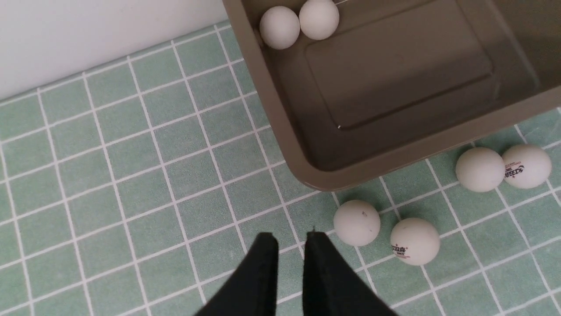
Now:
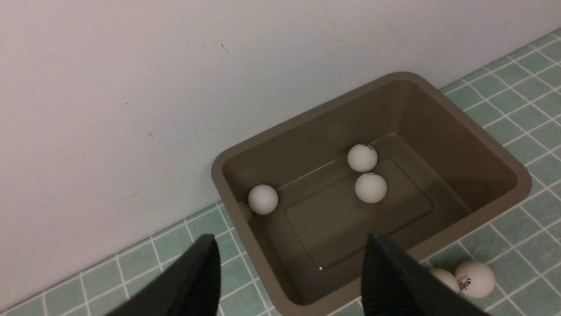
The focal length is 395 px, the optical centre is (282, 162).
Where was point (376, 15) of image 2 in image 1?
out of view
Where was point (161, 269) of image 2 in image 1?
[141, 101]
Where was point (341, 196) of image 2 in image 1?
[379, 41]
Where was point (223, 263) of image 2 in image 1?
[220, 104]
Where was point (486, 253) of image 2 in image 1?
[541, 137]
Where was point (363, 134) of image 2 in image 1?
out of view
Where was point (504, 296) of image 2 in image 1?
[549, 189]
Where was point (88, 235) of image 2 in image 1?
[42, 41]
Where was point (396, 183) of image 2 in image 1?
[453, 33]
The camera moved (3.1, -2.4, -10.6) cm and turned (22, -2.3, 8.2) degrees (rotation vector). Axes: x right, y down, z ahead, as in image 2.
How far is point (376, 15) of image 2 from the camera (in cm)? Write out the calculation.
In image 1: out of view, so can't triangulate
Depth by eye ~ 44.9 cm
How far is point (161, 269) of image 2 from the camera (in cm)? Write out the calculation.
In image 1: (141, 101)
Lens distortion: small
Corrected for the turn = (141, 101) rotated by (-22, 2.3, -8.2) degrees = (159, 274)
Disparity in y = 274 - 269 = 5 px, too small to triangulate
Depth by eye ~ 50.3 cm
